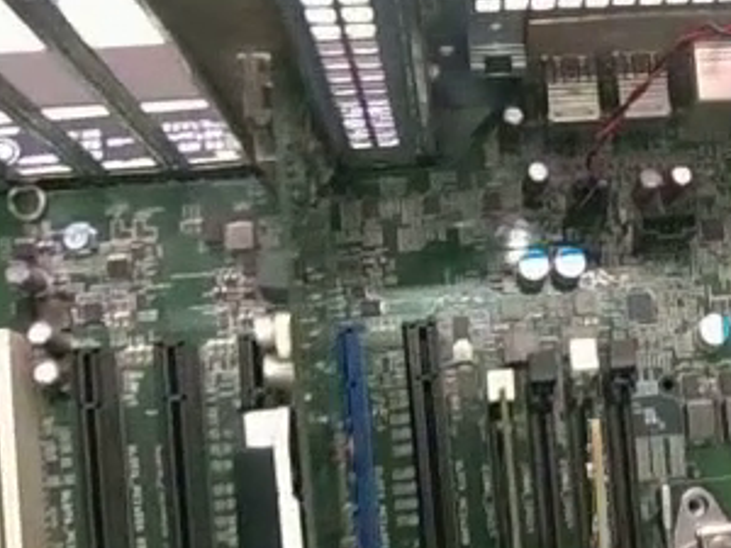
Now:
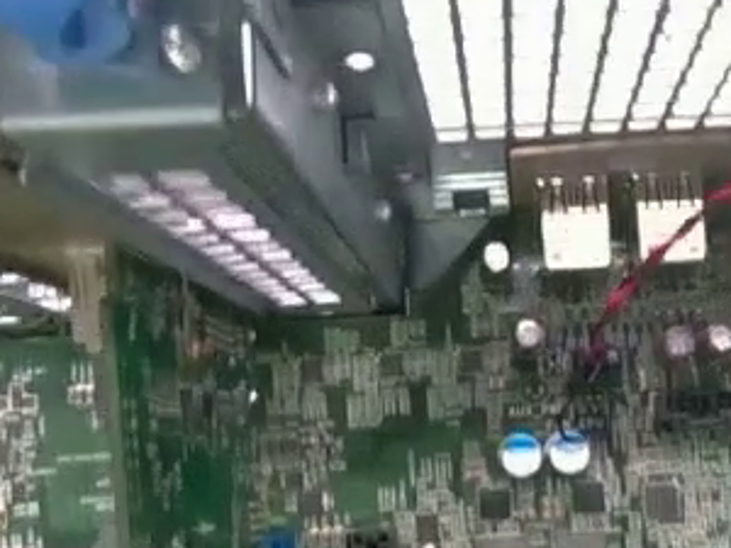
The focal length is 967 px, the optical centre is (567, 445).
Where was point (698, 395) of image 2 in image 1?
[665, 219]
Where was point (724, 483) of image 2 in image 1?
[687, 293]
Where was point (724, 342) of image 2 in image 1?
[684, 177]
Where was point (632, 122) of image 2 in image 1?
out of view
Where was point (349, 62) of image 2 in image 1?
out of view
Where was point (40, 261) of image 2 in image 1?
[219, 66]
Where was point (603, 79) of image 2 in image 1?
out of view
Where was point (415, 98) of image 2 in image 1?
out of view
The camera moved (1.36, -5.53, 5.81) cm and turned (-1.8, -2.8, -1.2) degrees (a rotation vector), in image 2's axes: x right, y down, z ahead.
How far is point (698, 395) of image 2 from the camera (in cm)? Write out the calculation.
Same point in image 1: (665, 219)
Lens distortion: small
With the camera's turn undone = (665, 219) rotated by (1.8, 2.8, 1.2) degrees = (719, 188)
Disparity in y = 188 - 395 = -207 px
Pixels from centre = 188 - 445 = -257 px
Depth = (focal length * move down - pixels from centre * move ahead) / disparity = (967 * (-5.53) - (-257) * 5.81) / (-207) = (-5347.51 - (-1493.17)) / (-207) = -3854.34 / (-207) = 18.6 cm
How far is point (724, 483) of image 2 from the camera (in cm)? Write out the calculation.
Same point in image 1: (687, 293)
Lens distortion: small
With the camera's turn undone = (687, 293) rotated by (1.8, 2.8, 1.2) degrees = (740, 264)
Disparity in y = 264 - 483 = -219 px
Pixels from centre = 264 - 445 = -181 px
Depth = (focal length * move down - pixels from centre * move ahead) / disparity = (967 * (-5.53) - (-181) * 5.81) / (-219) = (-5347.51 - (-1051.61)) / (-219) = -4295.9 / (-219) = 19.6 cm
